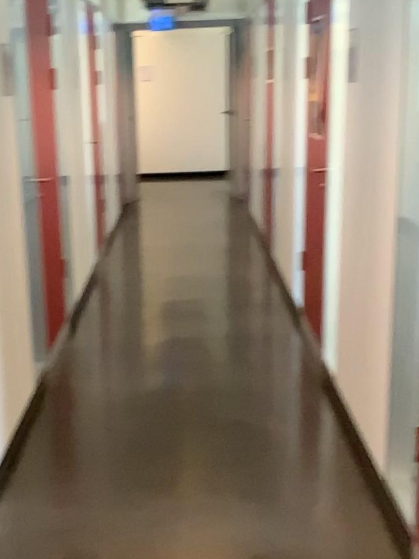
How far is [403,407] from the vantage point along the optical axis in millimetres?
3637

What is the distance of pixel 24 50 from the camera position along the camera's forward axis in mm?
4784

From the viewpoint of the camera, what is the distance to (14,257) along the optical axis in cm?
431

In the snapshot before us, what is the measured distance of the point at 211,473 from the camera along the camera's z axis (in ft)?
13.4

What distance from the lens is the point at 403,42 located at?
3.51 m

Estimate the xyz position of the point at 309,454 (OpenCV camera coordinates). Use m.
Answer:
(0.43, 0.75, 4.26)

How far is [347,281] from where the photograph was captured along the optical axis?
4606mm

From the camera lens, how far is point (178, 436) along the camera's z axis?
453 centimetres

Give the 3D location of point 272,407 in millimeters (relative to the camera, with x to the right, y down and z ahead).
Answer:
(306, 624, 4869)

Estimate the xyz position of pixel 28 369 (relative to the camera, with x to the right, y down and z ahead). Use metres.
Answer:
(-0.85, 0.43, 4.67)

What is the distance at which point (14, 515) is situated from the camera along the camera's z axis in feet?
12.1

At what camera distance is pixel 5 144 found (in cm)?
422
